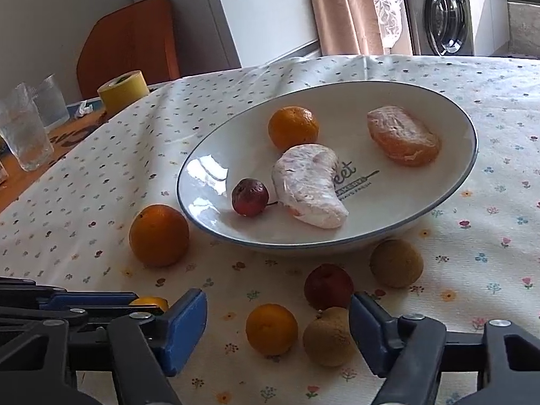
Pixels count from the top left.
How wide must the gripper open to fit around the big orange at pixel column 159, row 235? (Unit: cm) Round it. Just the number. 4
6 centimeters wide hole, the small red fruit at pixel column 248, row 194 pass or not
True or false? True.
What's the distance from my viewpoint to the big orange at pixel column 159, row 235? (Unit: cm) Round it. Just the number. 25
